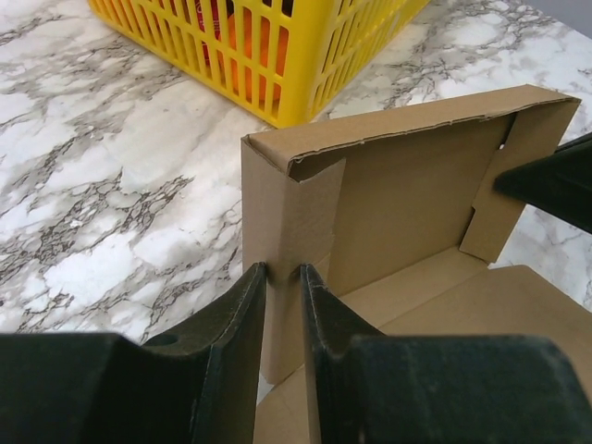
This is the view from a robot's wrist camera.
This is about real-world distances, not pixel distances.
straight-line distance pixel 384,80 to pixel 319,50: 17.7 cm.
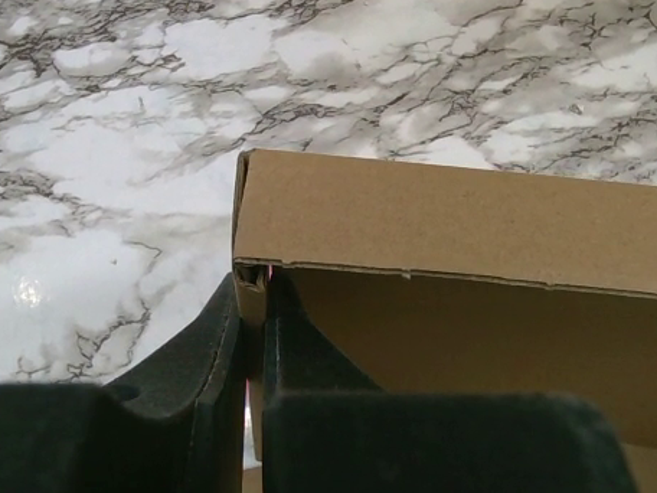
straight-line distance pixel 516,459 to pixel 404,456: 0.6 cm.
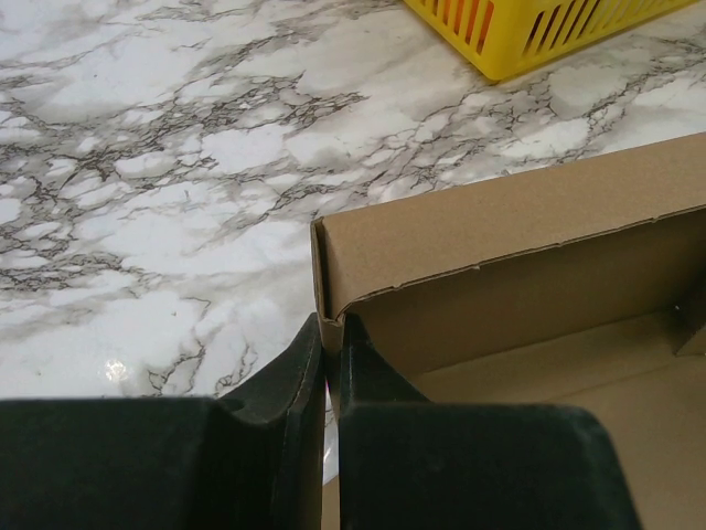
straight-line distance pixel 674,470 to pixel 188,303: 25.8 cm.
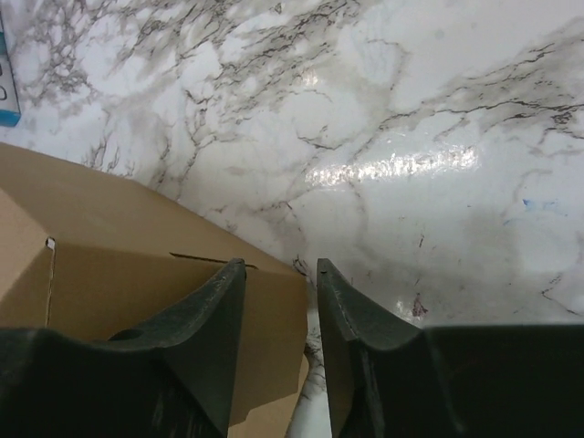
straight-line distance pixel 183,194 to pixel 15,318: 18.0 cm.
